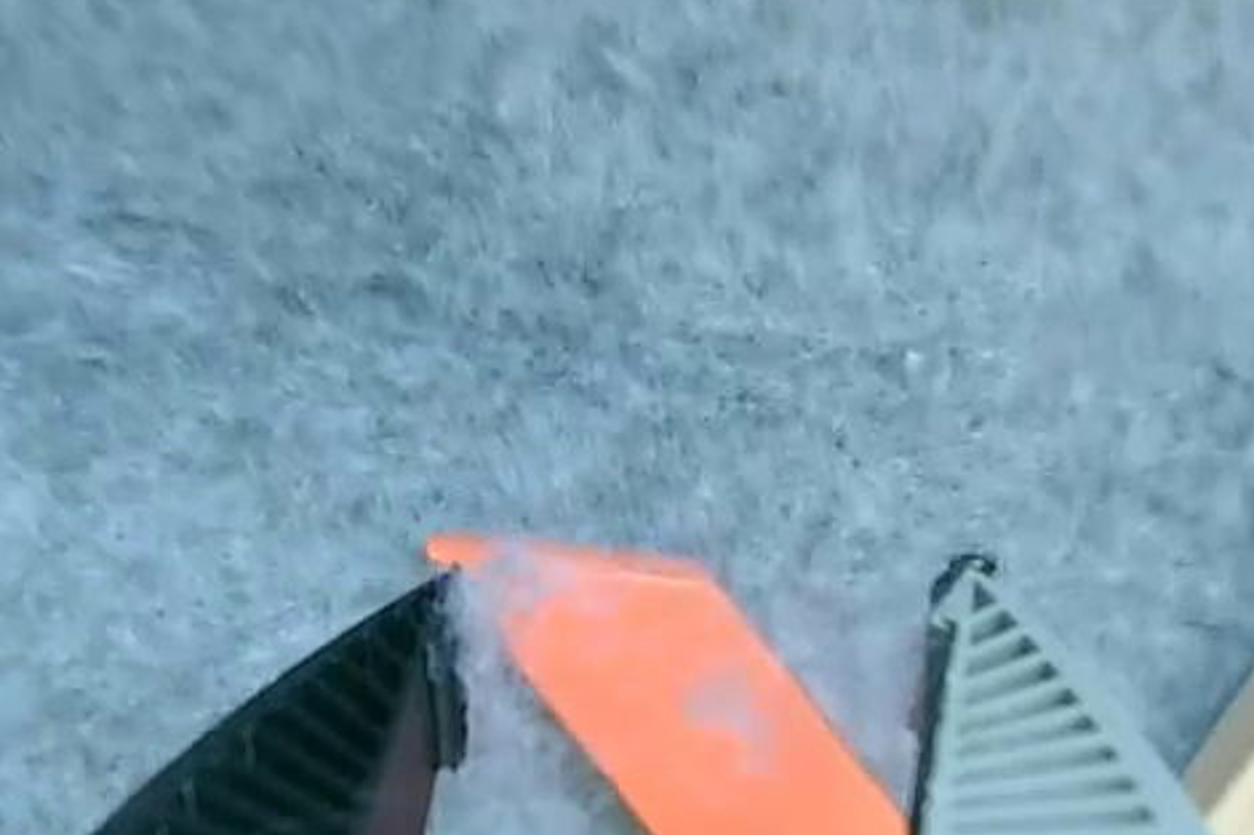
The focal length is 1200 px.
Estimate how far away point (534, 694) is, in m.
0.152
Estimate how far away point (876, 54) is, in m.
0.144
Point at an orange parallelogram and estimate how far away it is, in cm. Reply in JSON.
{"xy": [681, 708], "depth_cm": 14.3}
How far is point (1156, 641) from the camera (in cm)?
15.1
